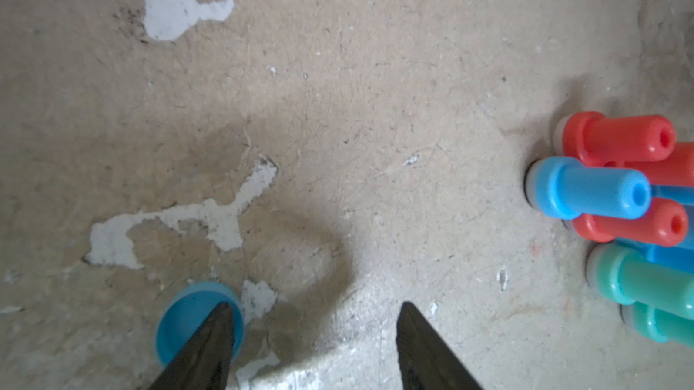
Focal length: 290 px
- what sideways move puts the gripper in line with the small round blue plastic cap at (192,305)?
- 4.0 centimeters left
